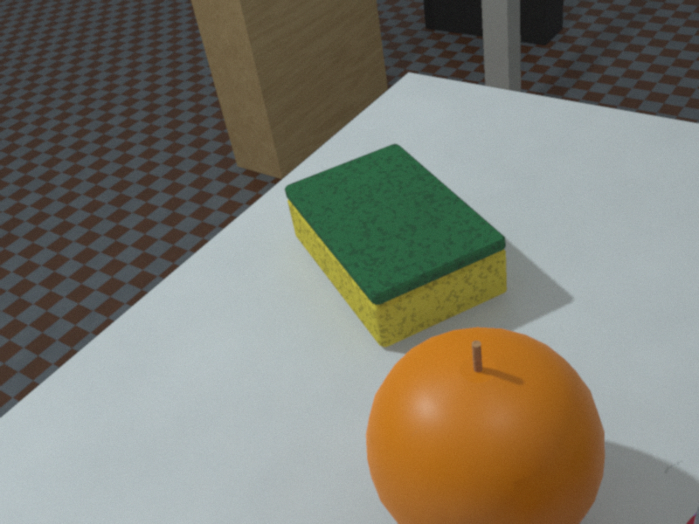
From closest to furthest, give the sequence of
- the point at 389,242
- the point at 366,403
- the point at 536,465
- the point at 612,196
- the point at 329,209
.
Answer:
1. the point at 536,465
2. the point at 366,403
3. the point at 389,242
4. the point at 329,209
5. the point at 612,196

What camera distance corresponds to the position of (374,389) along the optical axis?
310mm

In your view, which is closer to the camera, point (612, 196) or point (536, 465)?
point (536, 465)

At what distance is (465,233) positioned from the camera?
0.327m

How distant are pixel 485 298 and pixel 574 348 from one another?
0.043 m

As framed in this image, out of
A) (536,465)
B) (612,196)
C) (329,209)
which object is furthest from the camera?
(612,196)

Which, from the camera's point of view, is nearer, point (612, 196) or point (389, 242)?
point (389, 242)

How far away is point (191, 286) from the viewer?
37.6 centimetres

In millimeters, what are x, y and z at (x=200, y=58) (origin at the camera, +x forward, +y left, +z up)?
(2786, 522, 711)

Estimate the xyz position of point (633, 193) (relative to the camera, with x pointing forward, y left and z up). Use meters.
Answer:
(0.381, -0.136, 0.033)

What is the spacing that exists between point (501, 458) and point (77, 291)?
178.9 centimetres

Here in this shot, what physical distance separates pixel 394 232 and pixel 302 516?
0.403 feet

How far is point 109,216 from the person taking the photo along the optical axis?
2093 millimetres

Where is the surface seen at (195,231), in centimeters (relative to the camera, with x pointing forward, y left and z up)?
(198.0, 38.4, 7.5)

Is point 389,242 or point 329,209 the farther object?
point 329,209

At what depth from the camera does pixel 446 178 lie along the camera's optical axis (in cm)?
41.4

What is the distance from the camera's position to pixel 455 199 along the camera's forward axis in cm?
34.6

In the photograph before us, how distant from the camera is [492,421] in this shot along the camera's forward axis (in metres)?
0.212

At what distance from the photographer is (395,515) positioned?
0.230 metres

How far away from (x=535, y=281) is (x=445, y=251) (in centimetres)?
5.0

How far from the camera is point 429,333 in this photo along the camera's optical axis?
32.9cm

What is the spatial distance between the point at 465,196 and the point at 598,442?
0.640ft

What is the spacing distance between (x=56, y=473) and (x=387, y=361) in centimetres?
13.4
